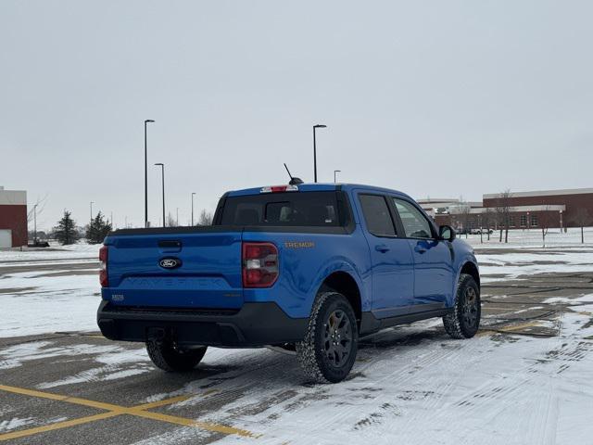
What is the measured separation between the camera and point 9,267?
30859 mm

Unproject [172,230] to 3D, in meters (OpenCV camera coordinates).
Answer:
(-1.07, 0.07, 5.55)

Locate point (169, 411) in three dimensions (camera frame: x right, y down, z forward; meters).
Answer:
(-1.01, 1.50, 5.11)

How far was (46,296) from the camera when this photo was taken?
49.3 ft

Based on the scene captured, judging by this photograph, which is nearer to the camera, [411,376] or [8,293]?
[411,376]

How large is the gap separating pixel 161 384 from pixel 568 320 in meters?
6.44

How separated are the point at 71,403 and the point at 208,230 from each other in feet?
6.13

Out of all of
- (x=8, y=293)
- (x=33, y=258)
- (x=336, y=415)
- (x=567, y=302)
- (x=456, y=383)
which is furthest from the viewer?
(x=33, y=258)

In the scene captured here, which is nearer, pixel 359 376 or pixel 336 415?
pixel 336 415

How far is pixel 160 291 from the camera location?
5.55m

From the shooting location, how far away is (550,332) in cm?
857

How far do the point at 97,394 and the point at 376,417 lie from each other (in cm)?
254

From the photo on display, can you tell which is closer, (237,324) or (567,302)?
(237,324)

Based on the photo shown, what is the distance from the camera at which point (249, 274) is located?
516 cm

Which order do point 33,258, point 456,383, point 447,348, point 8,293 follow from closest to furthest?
point 456,383 → point 447,348 → point 8,293 → point 33,258

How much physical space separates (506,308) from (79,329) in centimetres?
725

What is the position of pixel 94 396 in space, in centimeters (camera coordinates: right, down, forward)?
(-179, 153, 566)

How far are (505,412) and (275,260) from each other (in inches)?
83.9

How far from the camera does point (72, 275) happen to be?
22078 mm

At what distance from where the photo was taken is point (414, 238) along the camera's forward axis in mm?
7457

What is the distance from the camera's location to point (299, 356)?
18.7ft

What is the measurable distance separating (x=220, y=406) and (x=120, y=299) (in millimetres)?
1398

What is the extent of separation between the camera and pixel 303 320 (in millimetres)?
5492
